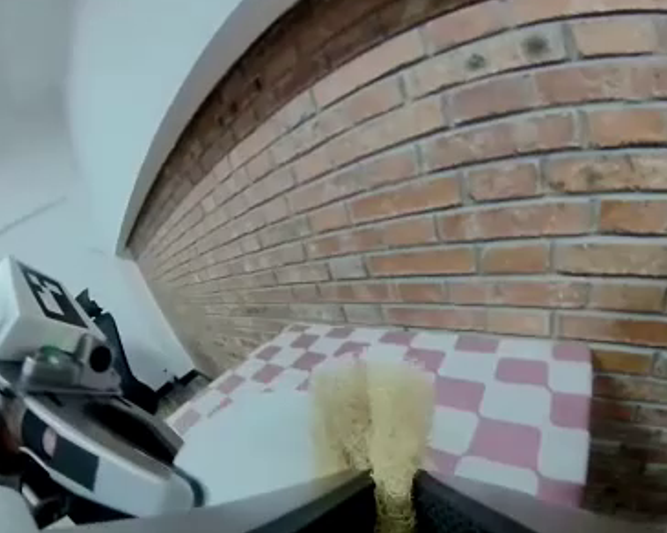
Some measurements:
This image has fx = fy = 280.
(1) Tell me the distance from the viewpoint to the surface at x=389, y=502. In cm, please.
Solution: 7.5
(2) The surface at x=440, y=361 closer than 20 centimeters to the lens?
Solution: no
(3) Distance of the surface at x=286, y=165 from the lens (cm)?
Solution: 66.7
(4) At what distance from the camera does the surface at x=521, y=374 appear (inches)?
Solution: 13.2
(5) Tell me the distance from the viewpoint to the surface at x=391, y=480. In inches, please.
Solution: 3.1
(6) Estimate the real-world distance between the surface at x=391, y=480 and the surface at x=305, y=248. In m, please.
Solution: 0.669
